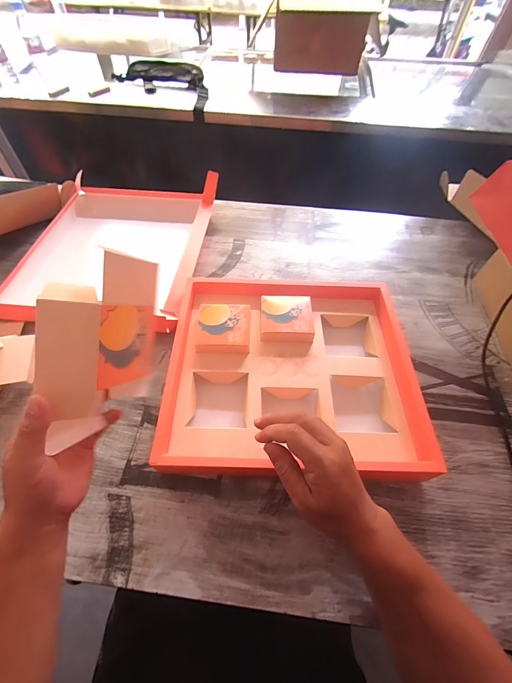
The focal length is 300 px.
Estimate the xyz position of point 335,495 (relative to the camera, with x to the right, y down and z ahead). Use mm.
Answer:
(72, 142, 277)

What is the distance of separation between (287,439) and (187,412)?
19.2 centimetres

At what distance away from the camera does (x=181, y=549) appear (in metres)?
0.359

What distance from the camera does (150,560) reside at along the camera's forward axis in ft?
1.156

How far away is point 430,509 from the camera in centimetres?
39.9

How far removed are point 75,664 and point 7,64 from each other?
1706mm

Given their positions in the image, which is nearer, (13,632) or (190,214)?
(13,632)

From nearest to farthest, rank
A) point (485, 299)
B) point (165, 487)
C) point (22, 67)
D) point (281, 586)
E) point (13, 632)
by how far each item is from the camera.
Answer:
point (13, 632) < point (281, 586) < point (165, 487) < point (485, 299) < point (22, 67)

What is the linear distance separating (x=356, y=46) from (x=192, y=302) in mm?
1139

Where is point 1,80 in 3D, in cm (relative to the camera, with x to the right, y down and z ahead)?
(-79.9, -81.5, 91.8)

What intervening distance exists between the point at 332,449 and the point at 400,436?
0.582 ft

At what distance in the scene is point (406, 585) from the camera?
0.277 m

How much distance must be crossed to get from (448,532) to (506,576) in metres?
0.067

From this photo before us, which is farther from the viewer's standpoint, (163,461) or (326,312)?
(326,312)

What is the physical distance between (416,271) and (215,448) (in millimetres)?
556

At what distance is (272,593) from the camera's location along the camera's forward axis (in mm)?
342

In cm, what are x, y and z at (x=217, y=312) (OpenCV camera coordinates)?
(-6.7, -4.9, 50.6)

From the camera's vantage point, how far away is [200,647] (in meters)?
0.408

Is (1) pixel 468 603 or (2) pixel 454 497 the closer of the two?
(1) pixel 468 603

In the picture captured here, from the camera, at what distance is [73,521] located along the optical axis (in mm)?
368

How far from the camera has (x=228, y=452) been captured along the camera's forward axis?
16.24 inches

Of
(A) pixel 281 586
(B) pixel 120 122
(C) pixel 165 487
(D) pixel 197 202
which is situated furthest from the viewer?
(B) pixel 120 122

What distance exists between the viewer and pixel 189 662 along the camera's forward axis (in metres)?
0.395
